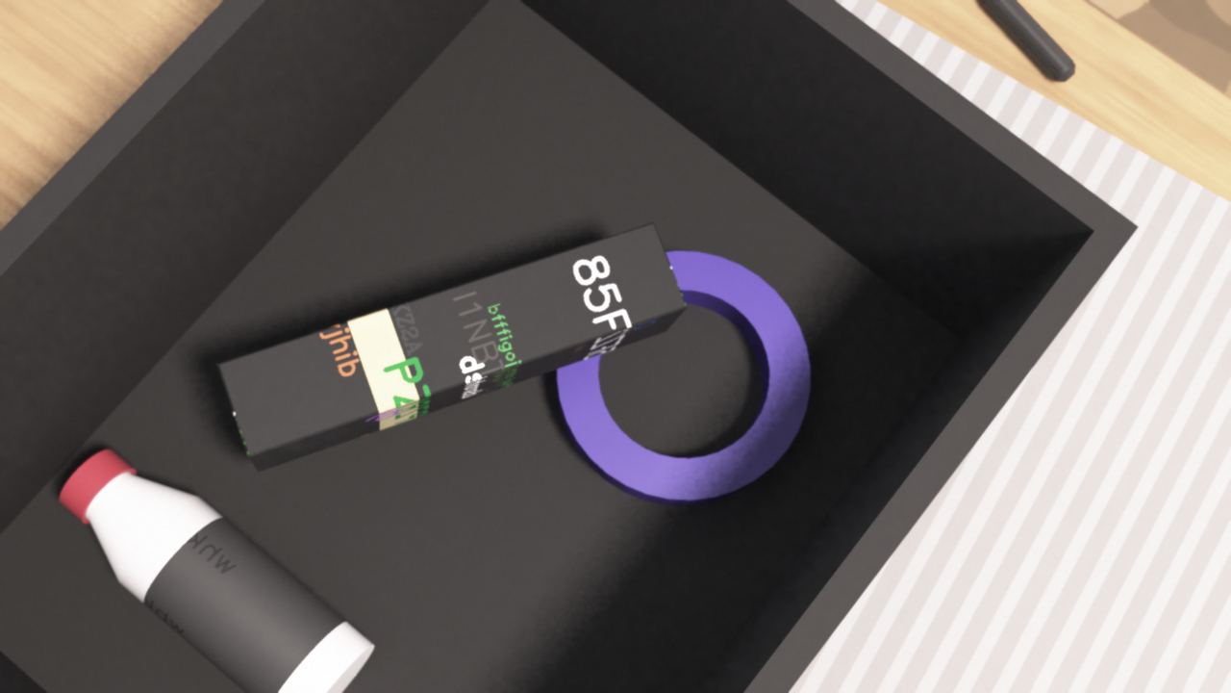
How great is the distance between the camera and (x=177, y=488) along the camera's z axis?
62.0cm

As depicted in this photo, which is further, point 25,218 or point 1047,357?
point 1047,357

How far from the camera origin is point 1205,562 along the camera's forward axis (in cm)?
63.3

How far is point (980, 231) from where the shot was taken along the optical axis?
1.789 ft

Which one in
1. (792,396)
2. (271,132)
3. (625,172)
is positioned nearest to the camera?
(271,132)

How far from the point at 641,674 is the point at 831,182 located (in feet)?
0.75

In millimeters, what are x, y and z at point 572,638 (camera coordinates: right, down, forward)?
(-19, 128, 612)

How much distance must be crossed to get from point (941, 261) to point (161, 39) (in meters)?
0.38

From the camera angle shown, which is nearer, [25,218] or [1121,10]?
[25,218]

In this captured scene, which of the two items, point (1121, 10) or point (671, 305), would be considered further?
point (1121, 10)

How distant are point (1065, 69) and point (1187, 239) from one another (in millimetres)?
100

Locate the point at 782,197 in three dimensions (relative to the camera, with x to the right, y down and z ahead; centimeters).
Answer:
(7.8, -7.0, 65.5)

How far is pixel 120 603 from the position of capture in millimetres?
608

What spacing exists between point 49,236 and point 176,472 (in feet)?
0.56

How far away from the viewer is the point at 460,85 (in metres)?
0.67

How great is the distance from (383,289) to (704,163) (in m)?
0.16

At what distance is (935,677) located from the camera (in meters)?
0.62

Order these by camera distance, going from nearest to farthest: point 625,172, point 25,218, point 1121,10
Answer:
point 25,218 < point 625,172 < point 1121,10

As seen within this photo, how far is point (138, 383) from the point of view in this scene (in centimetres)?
62.9

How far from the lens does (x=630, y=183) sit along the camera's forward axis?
66.0 cm

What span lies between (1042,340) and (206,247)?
1.123ft

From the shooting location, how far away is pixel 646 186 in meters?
0.66

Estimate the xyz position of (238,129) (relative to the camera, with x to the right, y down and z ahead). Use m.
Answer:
(-0.147, -0.084, 0.543)
